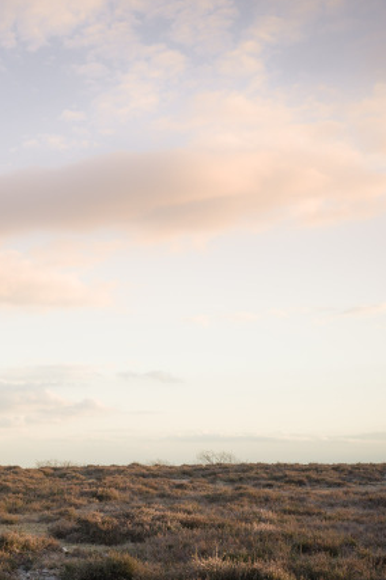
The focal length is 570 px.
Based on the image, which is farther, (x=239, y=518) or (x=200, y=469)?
(x=200, y=469)

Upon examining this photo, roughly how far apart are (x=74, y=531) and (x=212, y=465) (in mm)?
24867

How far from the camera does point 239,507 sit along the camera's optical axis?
19681 mm

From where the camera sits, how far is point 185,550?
38.3ft

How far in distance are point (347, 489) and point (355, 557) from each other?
15.8m

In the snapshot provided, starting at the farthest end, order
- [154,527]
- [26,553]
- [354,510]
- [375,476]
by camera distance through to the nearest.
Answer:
[375,476]
[354,510]
[154,527]
[26,553]

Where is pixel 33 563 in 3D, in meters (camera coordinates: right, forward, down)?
(-3.31, 11.22, 5.74)

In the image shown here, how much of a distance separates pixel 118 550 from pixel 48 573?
2.15 meters

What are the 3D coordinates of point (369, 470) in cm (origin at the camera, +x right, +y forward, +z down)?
(1035, 3431, 1100)

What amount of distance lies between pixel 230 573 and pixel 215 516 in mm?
7342

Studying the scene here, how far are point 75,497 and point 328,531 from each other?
1033 centimetres

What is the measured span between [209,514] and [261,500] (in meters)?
5.07

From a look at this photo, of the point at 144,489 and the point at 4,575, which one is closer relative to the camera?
the point at 4,575

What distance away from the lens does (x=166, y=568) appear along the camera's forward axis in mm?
10362

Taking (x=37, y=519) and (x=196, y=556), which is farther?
(x=37, y=519)

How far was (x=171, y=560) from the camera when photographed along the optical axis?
436 inches

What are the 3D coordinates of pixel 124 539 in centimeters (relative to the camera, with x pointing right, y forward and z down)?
(-175, 1397, 643)

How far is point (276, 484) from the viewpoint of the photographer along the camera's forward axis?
2814cm

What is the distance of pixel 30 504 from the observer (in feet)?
64.8

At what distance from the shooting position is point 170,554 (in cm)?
1150

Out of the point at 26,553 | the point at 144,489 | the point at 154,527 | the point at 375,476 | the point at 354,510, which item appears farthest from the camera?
the point at 375,476

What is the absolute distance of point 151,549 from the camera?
39.9 feet

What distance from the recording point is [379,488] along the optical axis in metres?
27.3
